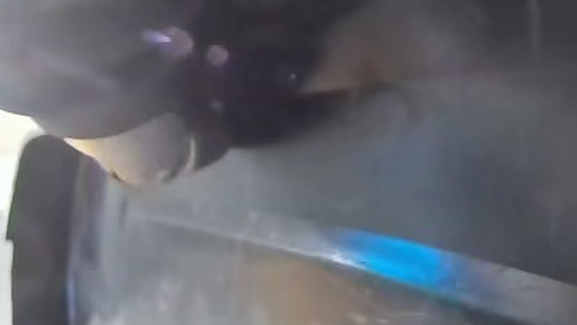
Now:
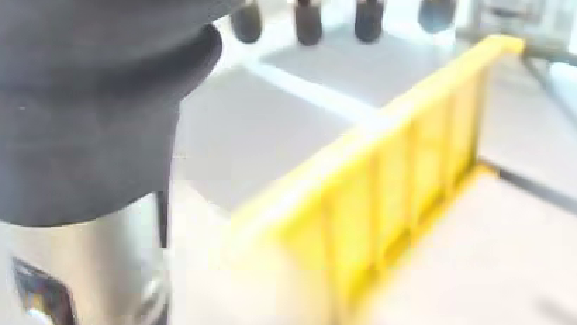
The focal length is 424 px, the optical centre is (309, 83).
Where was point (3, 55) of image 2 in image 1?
moved
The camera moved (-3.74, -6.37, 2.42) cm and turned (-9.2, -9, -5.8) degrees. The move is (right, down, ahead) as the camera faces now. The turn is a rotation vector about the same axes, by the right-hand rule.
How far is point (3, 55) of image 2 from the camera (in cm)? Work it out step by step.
Match in image 1: it moved, so can't triangulate
Depth by eye ≈ 5.5 cm
